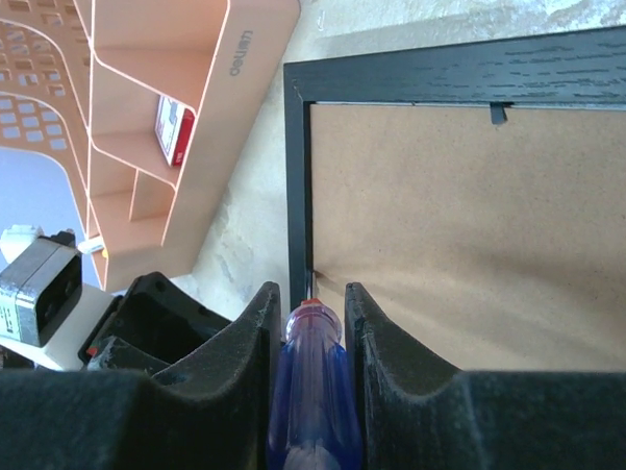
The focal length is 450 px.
- deeper object, the spot at pixel x=231, y=119 vs the spot at pixel x=361, y=73: The spot at pixel x=231, y=119.
- farthest of the spot at pixel x=304, y=296 and the spot at pixel x=27, y=167: The spot at pixel x=27, y=167.
- measured distance the spot at pixel x=231, y=119 to the spot at pixel x=304, y=296: 129 millimeters.
- lens-to-spot at pixel x=507, y=149 distance: 146 millimeters.
